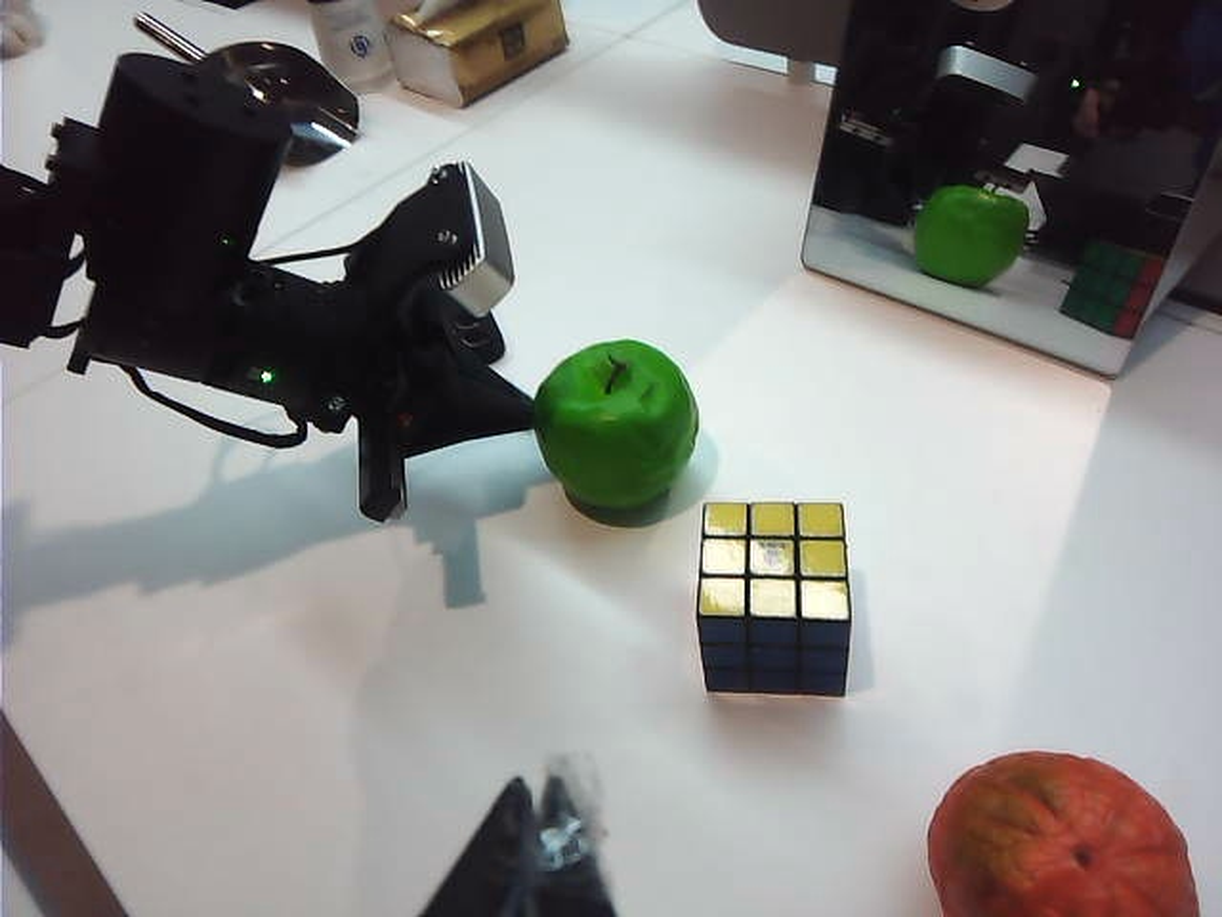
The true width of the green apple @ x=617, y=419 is 7.7cm.
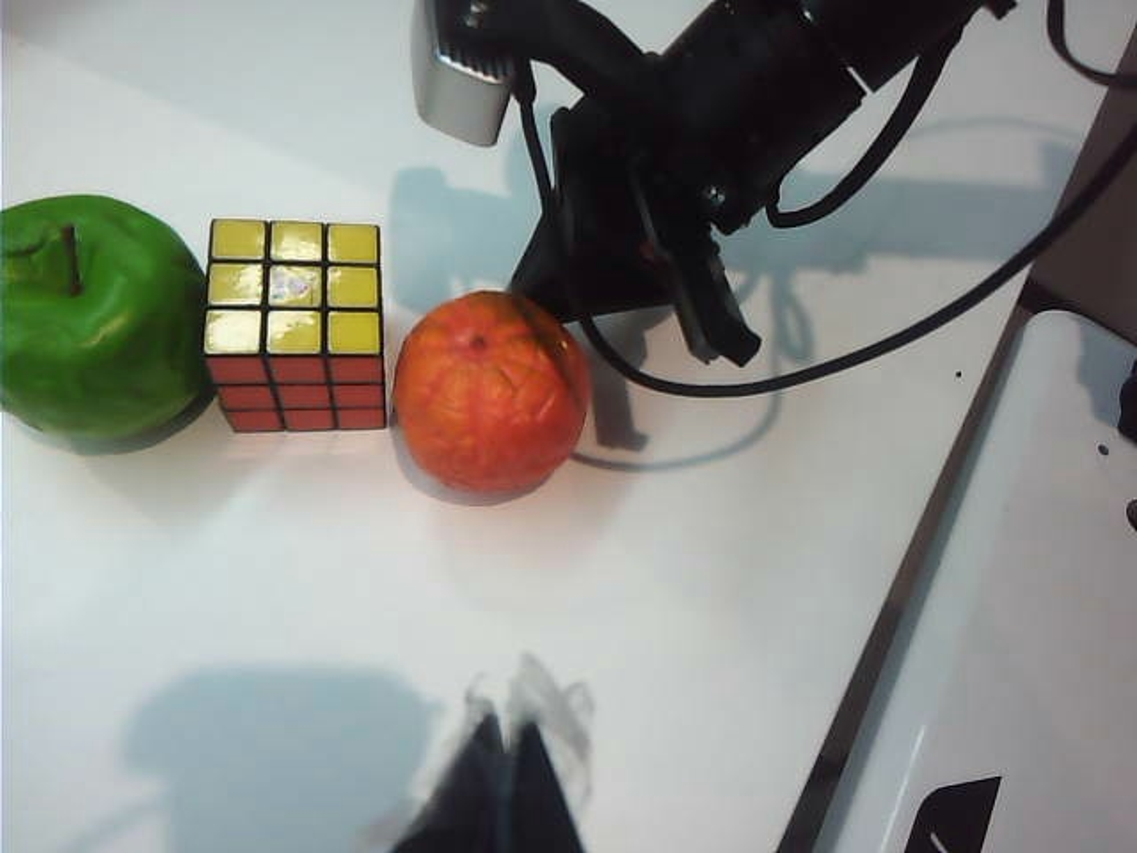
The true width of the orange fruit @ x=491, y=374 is 6.8cm.
